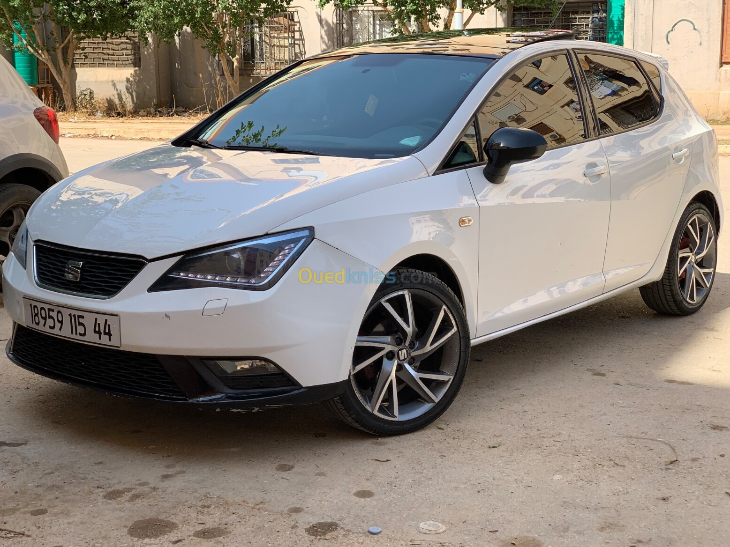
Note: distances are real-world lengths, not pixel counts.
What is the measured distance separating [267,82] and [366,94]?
936 mm

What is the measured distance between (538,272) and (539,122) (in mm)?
745

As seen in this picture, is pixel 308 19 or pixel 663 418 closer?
pixel 663 418

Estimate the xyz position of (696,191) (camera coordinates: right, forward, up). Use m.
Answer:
(2.03, 5.51, 0.50)

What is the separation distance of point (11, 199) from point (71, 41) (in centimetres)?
1723

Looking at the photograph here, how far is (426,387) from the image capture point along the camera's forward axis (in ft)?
12.8

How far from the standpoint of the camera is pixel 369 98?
440cm

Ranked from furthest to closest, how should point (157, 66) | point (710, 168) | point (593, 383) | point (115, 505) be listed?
point (157, 66), point (710, 168), point (593, 383), point (115, 505)

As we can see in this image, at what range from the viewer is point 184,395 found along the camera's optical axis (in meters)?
3.35

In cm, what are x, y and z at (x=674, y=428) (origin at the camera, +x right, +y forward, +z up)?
(134, 388, -67)

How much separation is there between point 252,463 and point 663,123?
3299 millimetres

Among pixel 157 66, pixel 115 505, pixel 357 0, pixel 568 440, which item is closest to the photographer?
pixel 115 505

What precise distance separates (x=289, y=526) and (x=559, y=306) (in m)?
2.07

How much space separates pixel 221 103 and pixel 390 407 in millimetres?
19798

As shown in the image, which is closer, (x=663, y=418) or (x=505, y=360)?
(x=663, y=418)

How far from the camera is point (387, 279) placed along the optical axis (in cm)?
361

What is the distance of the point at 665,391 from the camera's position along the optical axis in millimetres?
4380

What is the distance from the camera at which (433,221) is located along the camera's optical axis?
3.74m

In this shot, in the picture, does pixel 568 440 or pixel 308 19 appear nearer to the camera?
pixel 568 440

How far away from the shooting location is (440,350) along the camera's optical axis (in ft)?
13.0

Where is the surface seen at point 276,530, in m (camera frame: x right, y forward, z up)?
(-0.29, 2.98, -0.85)

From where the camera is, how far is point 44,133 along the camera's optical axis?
6.25 m

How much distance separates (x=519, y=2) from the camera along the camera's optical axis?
60.7 ft
